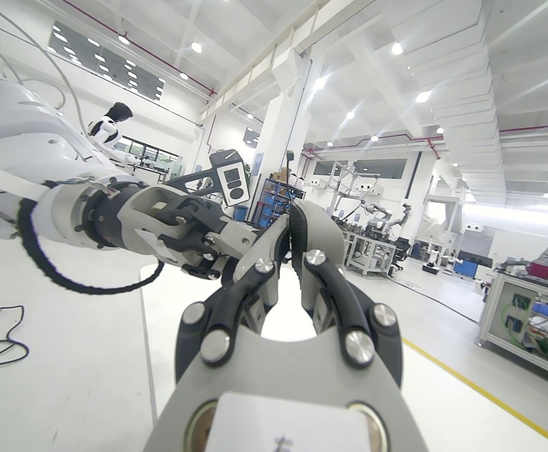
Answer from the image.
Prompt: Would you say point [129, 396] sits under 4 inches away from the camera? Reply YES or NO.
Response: NO

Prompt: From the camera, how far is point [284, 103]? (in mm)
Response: 5095 millimeters

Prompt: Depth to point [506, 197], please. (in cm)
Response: 609.5 centimeters

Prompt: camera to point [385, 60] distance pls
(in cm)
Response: 403.8 centimeters

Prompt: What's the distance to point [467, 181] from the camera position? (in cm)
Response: 634.1 centimeters

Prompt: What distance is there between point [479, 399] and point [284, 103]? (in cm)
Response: 576.0 centimeters

